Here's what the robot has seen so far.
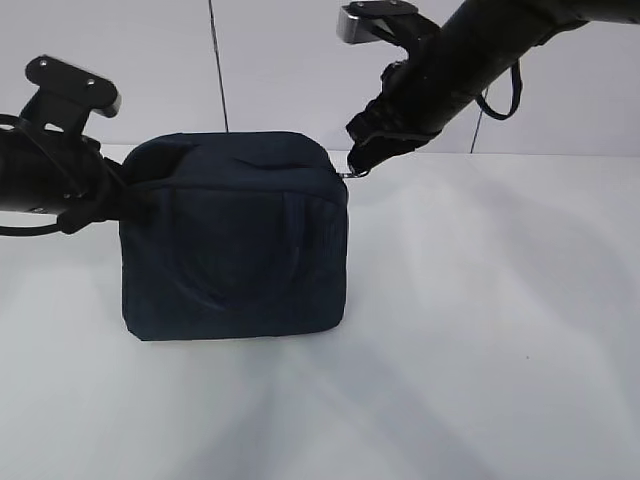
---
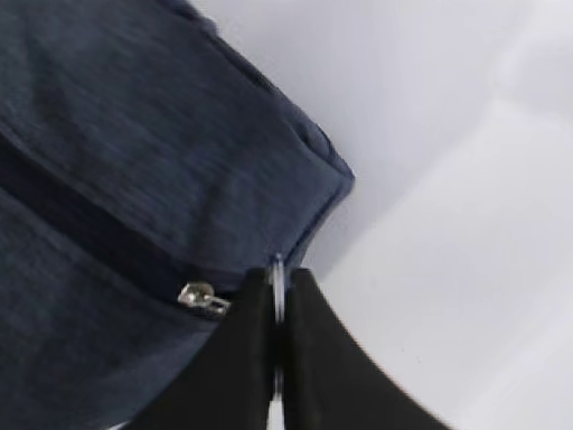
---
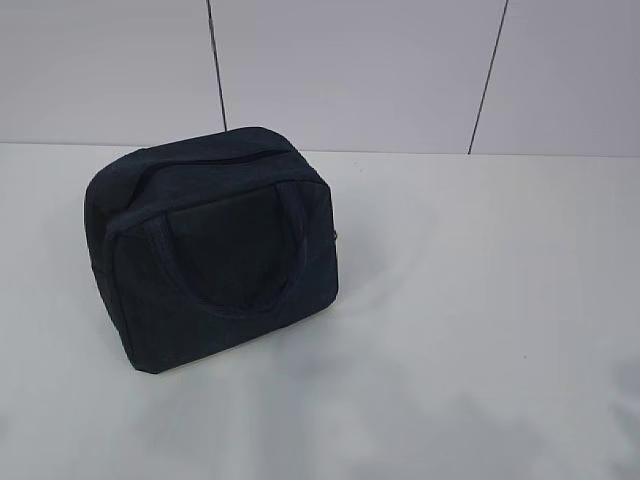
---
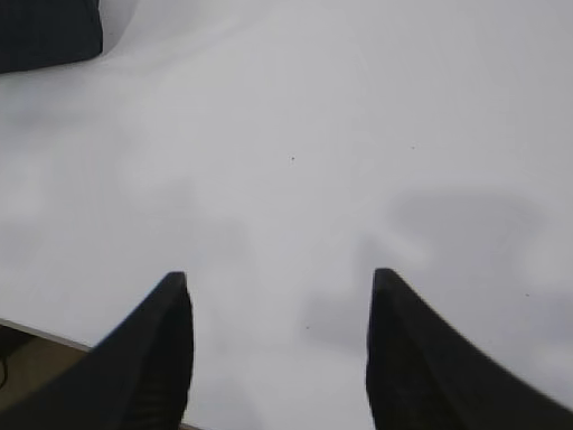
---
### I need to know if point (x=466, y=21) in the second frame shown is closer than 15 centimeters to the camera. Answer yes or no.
no

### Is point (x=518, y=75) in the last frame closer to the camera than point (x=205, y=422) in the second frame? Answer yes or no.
no

